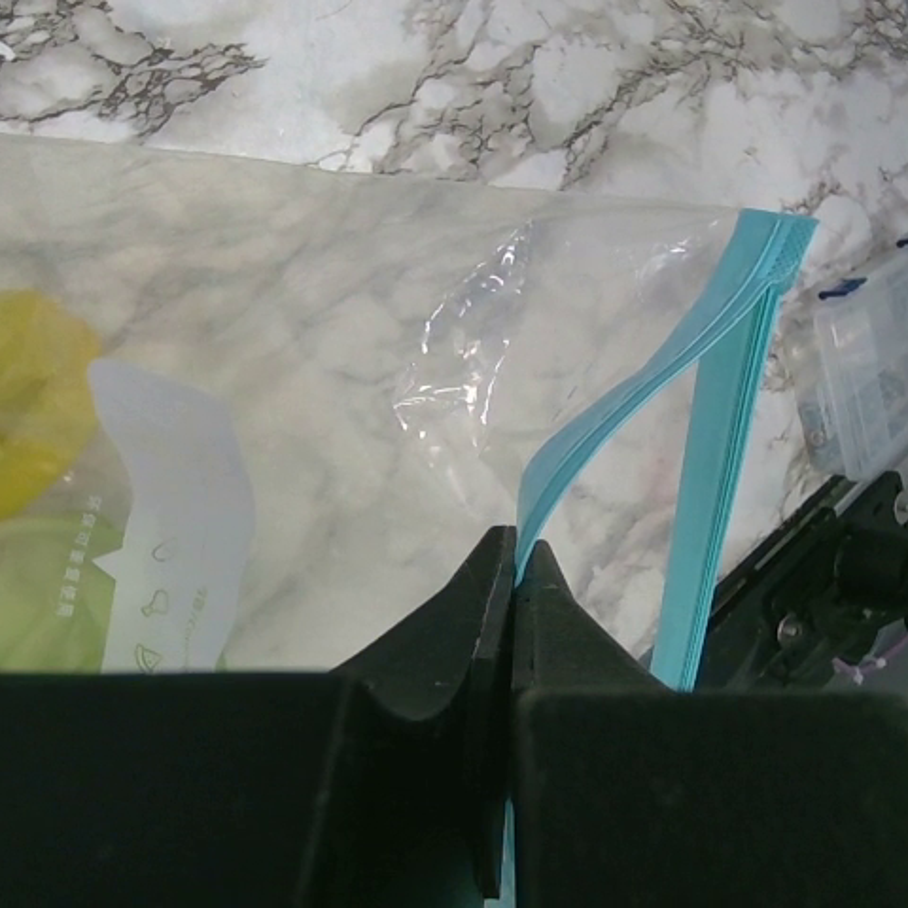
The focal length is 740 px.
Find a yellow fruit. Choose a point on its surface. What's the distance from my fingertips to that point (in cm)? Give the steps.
Where the fingertips would meet: at (514, 556), depth ≈ 14.9 cm
Yellow fruit: at (14, 354), depth ≈ 26.0 cm
Ahead = object depth − fingertip depth = 26.0 − 14.9 = 11.1 cm
Right of the fingertips ≈ -18.2 cm
Down from the fingertips ≈ -5.7 cm
Total distance = √(ahead² + right² + down²) = √(11.1² + (-18.2)² + (-5.7)²) = 22.1 cm
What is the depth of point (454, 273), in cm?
37.1
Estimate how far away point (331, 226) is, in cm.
33.2
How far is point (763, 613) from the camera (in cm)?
54.8
